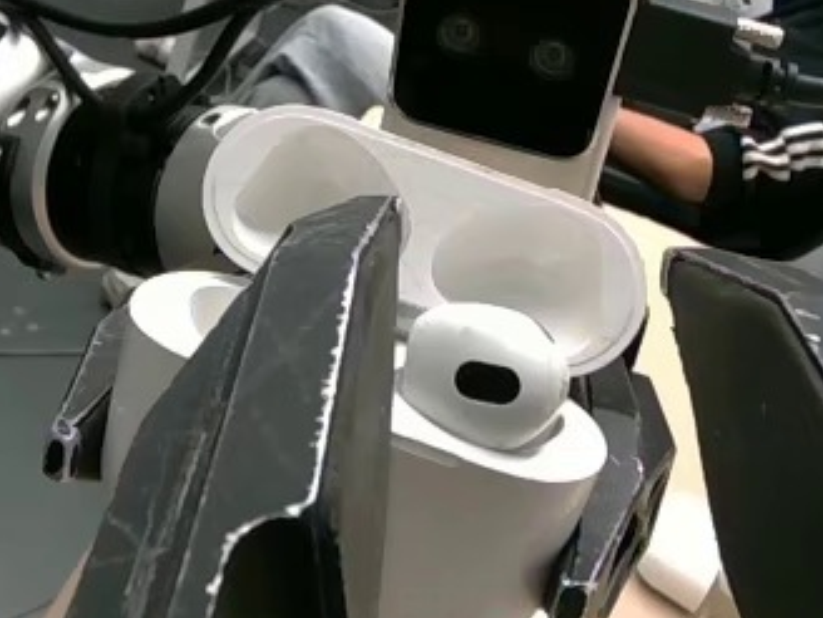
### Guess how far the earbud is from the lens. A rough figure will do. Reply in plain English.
Approximately 5in.

